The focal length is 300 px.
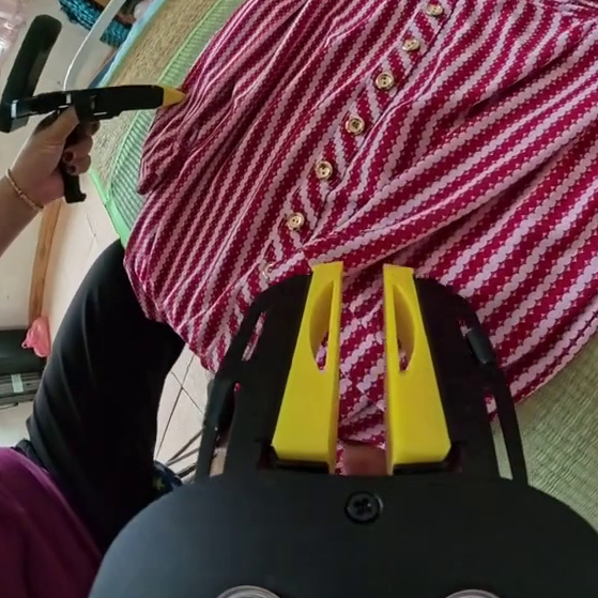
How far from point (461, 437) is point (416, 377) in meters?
0.020

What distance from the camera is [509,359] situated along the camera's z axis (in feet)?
0.495

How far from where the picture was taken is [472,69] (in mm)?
152

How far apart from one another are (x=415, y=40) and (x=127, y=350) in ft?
1.511

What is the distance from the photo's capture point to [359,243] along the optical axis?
19.0cm

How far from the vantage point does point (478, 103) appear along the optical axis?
0.155 meters

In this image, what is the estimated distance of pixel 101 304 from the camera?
0.369 metres

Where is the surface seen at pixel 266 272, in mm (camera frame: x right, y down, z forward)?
(-26, -21, 239)

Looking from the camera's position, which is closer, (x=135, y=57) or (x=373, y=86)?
(x=373, y=86)

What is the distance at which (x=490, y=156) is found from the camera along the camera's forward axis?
0.500 feet

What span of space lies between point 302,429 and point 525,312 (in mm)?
156

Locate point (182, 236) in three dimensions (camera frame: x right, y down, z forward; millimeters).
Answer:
(-121, -61, 299)

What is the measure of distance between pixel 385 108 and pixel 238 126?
14.8 cm

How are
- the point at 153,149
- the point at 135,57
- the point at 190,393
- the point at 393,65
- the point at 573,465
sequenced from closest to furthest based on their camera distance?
the point at 573,465, the point at 393,65, the point at 153,149, the point at 135,57, the point at 190,393

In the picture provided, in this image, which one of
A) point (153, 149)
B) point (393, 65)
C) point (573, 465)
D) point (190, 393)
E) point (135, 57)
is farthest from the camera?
point (190, 393)

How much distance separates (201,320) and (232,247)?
72 mm

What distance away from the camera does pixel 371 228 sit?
19.2 centimetres

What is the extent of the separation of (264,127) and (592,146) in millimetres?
263

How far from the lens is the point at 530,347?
0.144m

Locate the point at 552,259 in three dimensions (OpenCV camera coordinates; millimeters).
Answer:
(149, -22, 135)

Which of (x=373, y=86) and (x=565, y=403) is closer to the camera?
(x=565, y=403)

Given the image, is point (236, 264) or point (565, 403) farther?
point (236, 264)

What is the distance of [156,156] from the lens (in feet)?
1.028
